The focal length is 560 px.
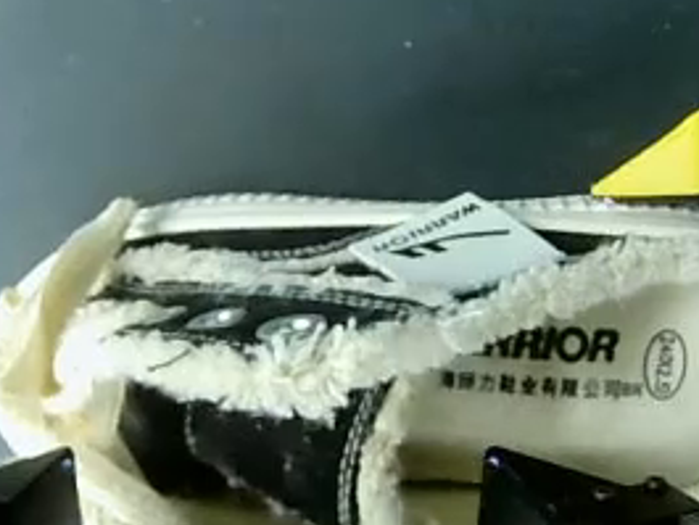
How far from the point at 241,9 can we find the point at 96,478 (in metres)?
0.150

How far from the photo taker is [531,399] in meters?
0.138

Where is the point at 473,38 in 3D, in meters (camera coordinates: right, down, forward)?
(0.038, -0.065, 0.152)

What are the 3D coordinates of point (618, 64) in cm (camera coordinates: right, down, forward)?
(7.9, -5.6, 14.0)

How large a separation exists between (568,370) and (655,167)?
55 millimetres

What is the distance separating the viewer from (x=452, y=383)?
0.479ft

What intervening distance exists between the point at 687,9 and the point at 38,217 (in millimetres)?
253

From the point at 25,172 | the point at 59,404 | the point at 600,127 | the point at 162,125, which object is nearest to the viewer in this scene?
the point at 59,404

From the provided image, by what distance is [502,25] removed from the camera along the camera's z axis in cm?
14.8

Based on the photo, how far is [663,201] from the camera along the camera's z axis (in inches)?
5.09

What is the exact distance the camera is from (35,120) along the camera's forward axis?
0.204 m

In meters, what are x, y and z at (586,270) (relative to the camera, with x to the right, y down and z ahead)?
(0.044, 0.001, 0.097)

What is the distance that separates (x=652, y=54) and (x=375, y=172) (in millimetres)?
93

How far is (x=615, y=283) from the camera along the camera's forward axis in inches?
3.85

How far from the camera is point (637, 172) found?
0.121 metres

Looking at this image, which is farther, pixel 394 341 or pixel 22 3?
pixel 22 3

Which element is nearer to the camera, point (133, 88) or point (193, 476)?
point (193, 476)

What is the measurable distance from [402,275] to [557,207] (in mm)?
52

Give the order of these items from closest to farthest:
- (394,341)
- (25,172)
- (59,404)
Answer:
(394,341)
(59,404)
(25,172)

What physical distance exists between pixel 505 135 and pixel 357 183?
47 millimetres

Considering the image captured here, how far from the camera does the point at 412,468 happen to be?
148mm

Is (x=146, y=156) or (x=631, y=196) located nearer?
(x=631, y=196)

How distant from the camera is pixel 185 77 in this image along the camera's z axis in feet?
0.592
